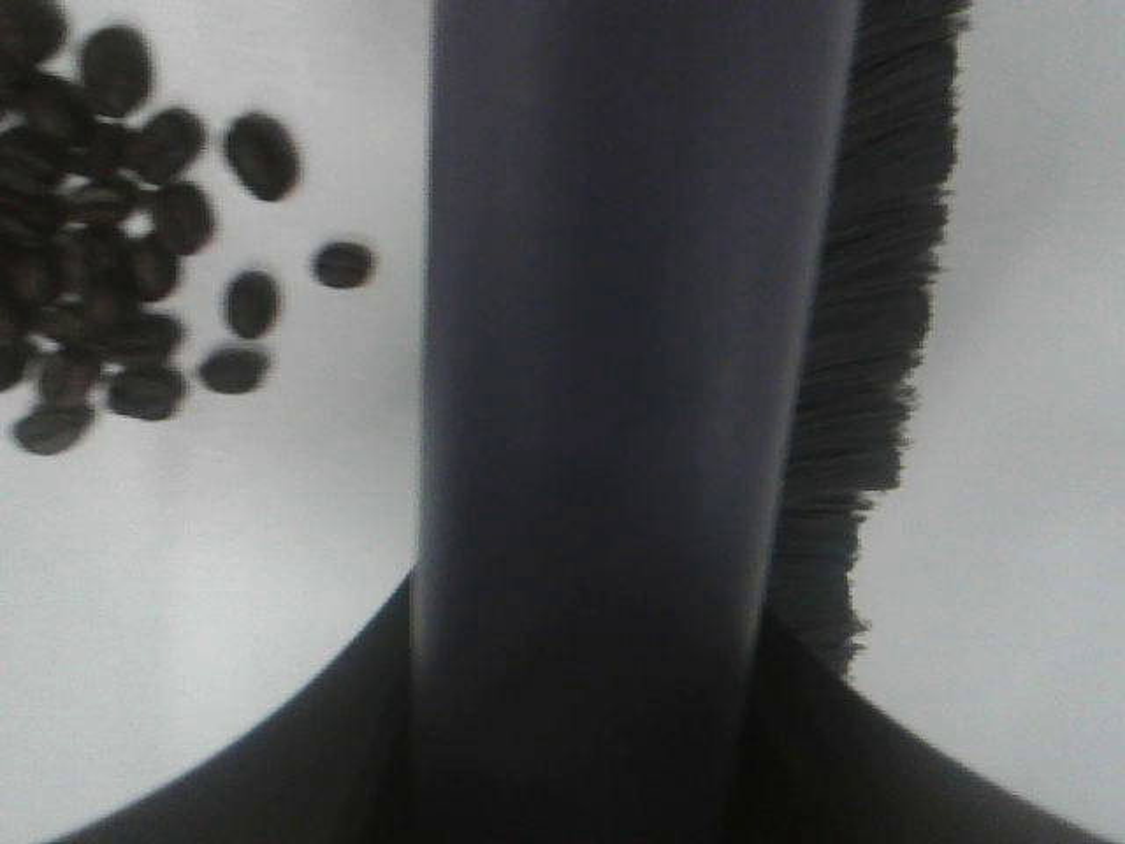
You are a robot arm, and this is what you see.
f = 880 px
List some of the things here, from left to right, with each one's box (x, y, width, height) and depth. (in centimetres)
- dark coffee bean: [0, 341, 33, 51]; 13.7 cm
- dark coffee bean: [0, 125, 65, 63]; 12.4 cm
- dark coffee bean: [9, 251, 53, 57]; 13.1 cm
- dark coffee bean: [14, 406, 79, 49]; 14.3 cm
- dark coffee bean: [14, 72, 81, 74]; 12.3 cm
- dark coffee bean: [32, 302, 63, 46]; 13.5 cm
- dark coffee bean: [39, 348, 63, 60]; 13.9 cm
- dark coffee bean: [65, 176, 74, 51]; 12.8 cm
- dark coffee bean: [67, 121, 65, 60]; 12.6 cm
- dark coffee bean: [81, 26, 70, 92]; 12.2 cm
- dark coffee bean: [98, 313, 85, 54]; 13.8 cm
- dark coffee bean: [107, 366, 79, 56]; 14.1 cm
- dark coffee bean: [125, 107, 81, 78]; 12.6 cm
- dark coffee bean: [128, 236, 51, 66]; 13.3 cm
- dark coffee bean: [149, 183, 65, 72]; 13.1 cm
- dark coffee bean: [199, 348, 70, 46]; 14.1 cm
- dark coffee bean: [225, 113, 74, 89]; 12.8 cm
- dark coffee bean: [225, 271, 54, 68]; 13.7 cm
- dark coffee bean: [315, 241, 59, 47]; 13.6 cm

